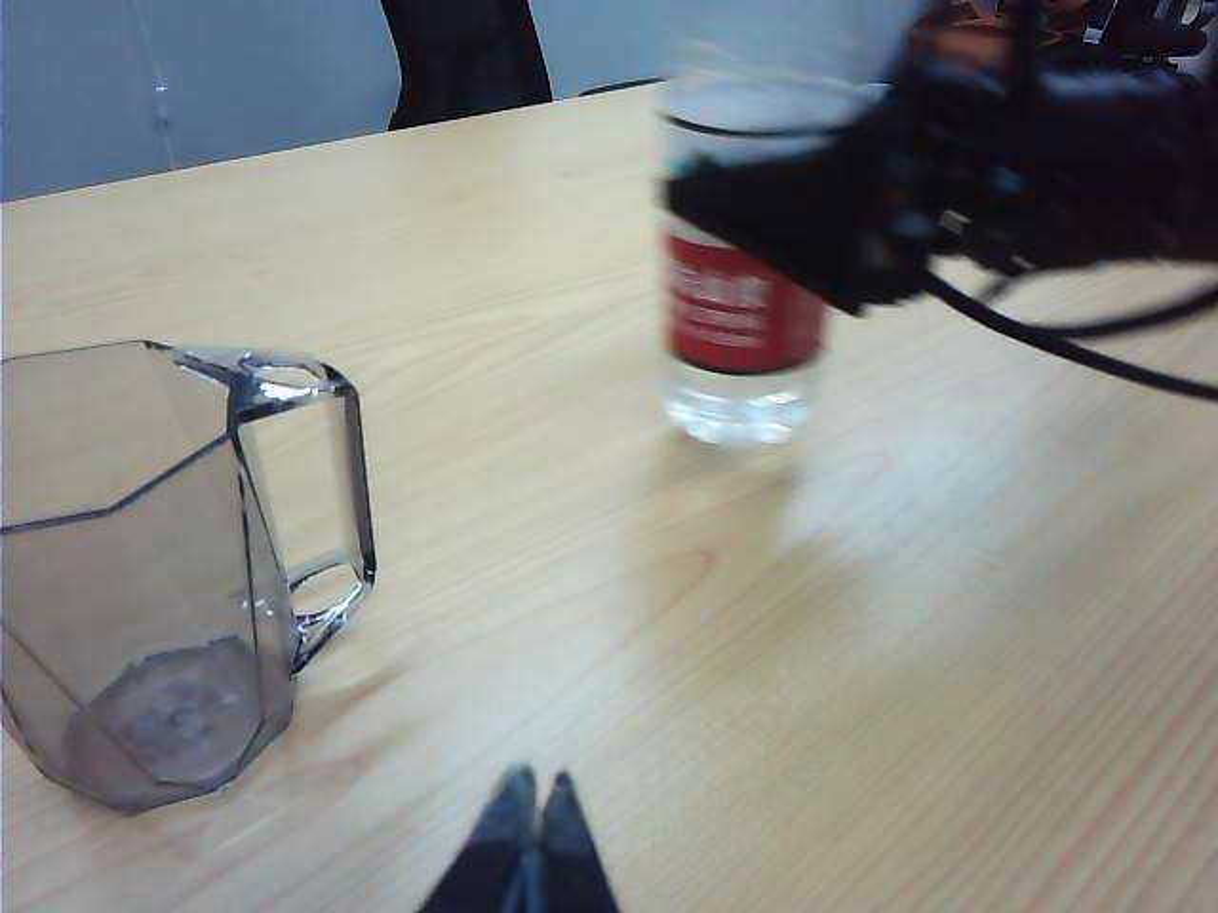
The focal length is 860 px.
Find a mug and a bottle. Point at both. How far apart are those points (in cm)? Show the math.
Mug: at (158, 641), depth: about 19.7 cm
Bottle: at (771, 75), depth: about 26.3 cm
Difference in the image plane: about 21.8 cm
Depth difference = 26.3 - 19.7 = 6.6 cm
Straight-line distance = sqrt(difference in the image plane^2 + depth difference^2) = sqrt(21.8^2 + 6.6^2) = 22.8 cm
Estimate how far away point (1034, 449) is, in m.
0.372
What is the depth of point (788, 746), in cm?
24.7
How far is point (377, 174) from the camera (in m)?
0.659
